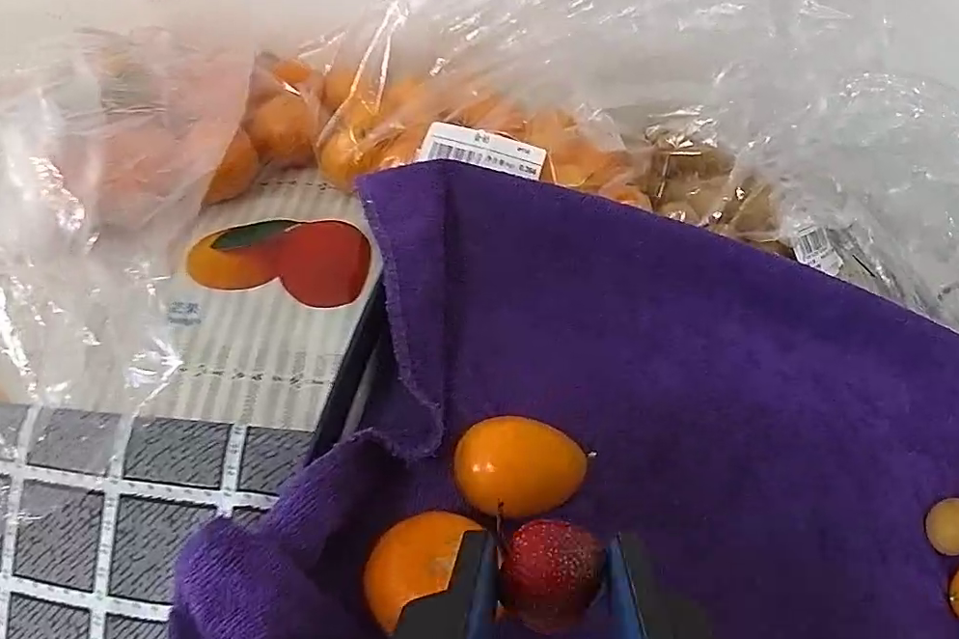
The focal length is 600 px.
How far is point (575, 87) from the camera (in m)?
0.27
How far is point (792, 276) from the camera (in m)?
0.26
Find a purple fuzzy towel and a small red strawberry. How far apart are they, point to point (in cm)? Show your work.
Purple fuzzy towel: at (777, 427), depth ~ 23.9 cm
Small red strawberry: at (551, 566), depth ~ 11.7 cm
Offset in the image plane ~ 9.8 cm
Depth offset = 23.9 - 11.7 = 12.2 cm
Straight-line distance = sqrt(offset in the image plane**2 + depth offset**2) = sqrt(9.8**2 + 12.2**2) = 15.6 cm
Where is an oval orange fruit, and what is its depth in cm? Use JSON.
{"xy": [412, 562], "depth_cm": 14.7}
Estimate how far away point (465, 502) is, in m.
0.19
